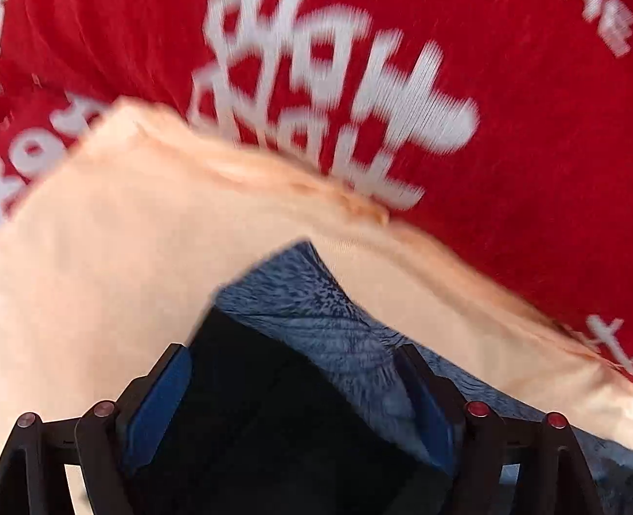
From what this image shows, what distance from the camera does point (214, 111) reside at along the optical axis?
0.619 ft

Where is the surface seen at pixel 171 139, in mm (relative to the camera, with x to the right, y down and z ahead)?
(-116, -96, 213)

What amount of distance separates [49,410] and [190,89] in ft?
0.81

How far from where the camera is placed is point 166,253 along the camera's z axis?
0.19 meters

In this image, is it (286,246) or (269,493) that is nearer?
(269,493)

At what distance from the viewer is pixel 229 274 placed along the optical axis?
191mm

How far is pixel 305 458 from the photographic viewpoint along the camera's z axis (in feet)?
0.46

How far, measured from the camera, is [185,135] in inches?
8.39

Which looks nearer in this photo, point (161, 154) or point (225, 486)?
point (225, 486)

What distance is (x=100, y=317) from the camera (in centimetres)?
16.2

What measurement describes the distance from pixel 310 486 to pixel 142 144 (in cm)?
28.0

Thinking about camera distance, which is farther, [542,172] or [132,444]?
[542,172]

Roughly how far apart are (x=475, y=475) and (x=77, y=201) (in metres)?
0.29

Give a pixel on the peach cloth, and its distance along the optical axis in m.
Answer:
(104,250), 0.182 m

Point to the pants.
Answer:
(328,323)

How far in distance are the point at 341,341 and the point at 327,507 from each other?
101 millimetres

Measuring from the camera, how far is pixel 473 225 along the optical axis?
6.78 inches

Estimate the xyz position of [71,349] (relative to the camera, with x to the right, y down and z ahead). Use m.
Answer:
(-0.162, 0.062, 0.148)

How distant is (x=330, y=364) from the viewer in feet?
0.55

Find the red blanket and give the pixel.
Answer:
(508, 79)
